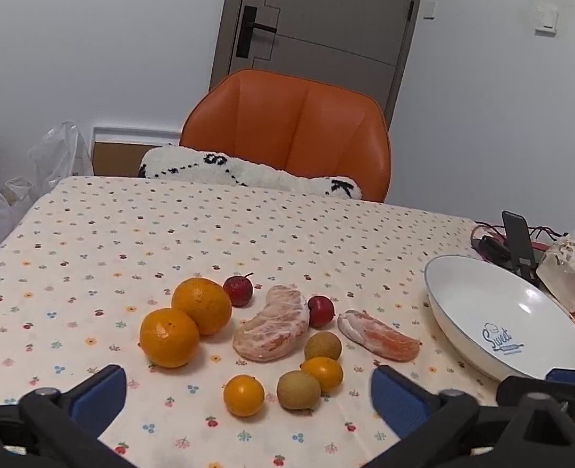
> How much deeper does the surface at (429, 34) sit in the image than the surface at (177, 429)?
54.4 in
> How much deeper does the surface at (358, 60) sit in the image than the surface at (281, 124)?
32.0 in
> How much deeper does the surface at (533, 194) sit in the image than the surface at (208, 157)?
9.6 in
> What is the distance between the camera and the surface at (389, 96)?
72.6 in
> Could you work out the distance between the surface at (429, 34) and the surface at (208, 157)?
53.4 in
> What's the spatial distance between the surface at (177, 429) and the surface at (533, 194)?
48.6 in
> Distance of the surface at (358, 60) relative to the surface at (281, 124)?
41.3 in
